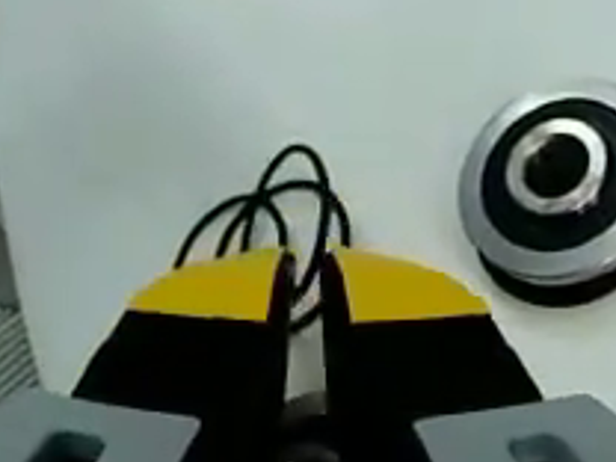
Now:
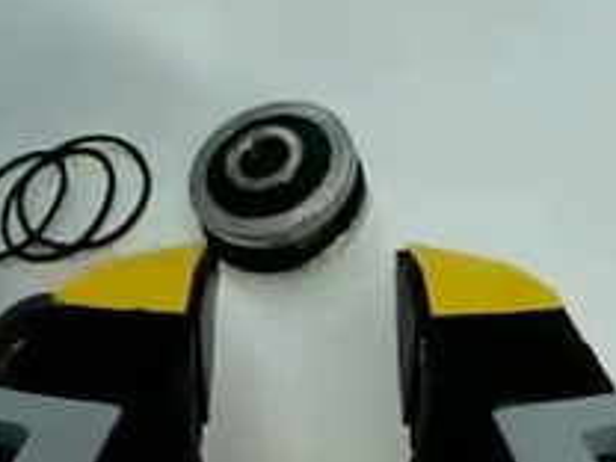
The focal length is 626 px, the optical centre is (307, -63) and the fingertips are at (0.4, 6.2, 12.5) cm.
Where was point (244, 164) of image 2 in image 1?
[531, 178]
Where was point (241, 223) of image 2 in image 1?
[539, 257]
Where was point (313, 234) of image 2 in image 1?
out of view
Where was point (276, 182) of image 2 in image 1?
[580, 199]
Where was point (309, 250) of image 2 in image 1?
[614, 275]
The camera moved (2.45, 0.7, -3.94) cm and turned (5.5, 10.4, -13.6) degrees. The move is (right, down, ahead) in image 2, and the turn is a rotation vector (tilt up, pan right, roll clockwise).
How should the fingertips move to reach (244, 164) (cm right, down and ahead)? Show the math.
Same point in image 1: (531, 178)
Lens distortion: too large to triangulate
Depth by eye ≈ 14.5 cm
Right of the camera ≈ -1.6 cm
Down from the camera ≈ 5.5 cm
Offset = (right, down, depth) − fingertips = (-1.6, 5.5, 14.5) − (0.4, 6.2, 12.5) = (-2.0, -0.7, 2.0) cm
Between the fingers? no
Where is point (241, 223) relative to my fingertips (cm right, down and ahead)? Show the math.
Same point in image 1: (539, 257)
Lens distortion: too large to triangulate
Depth by eye ≈ 13.2 cm
Right of the camera ≈ -1.5 cm
Down from the camera ≈ 6.5 cm
Offset = (right, down, depth) − fingertips = (-1.5, 6.5, 13.2) − (0.4, 6.2, 12.5) = (-1.9, 0.3, 0.7) cm
Between the fingers? maybe
